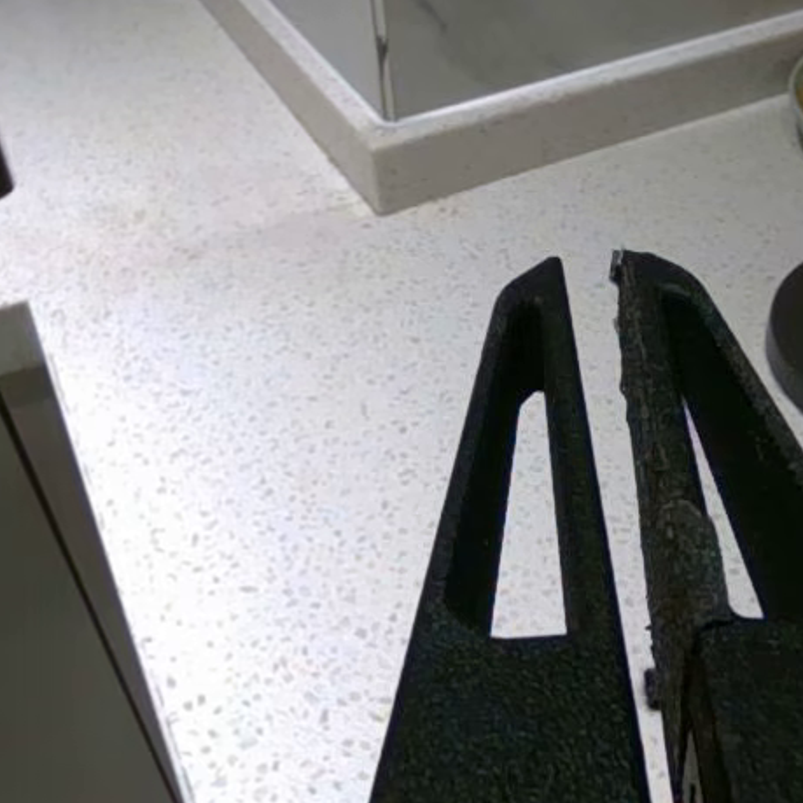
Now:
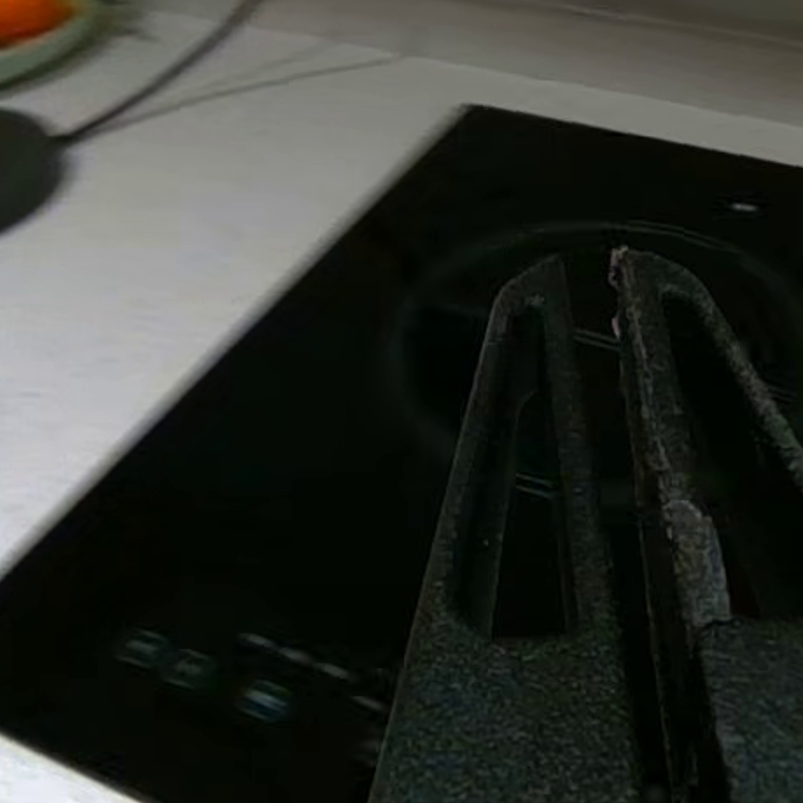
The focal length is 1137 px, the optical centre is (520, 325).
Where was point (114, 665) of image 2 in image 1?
out of view
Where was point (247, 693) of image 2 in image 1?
out of view
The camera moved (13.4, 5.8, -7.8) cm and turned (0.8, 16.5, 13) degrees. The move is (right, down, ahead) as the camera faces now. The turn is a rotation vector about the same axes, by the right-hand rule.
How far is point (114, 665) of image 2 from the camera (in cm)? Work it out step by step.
Same point in image 1: out of view, so can't triangulate
Depth by eye ≈ 36.4 cm
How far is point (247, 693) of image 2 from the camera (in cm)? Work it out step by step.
Same point in image 1: out of view, so can't triangulate
Depth by eye ≈ 35.5 cm
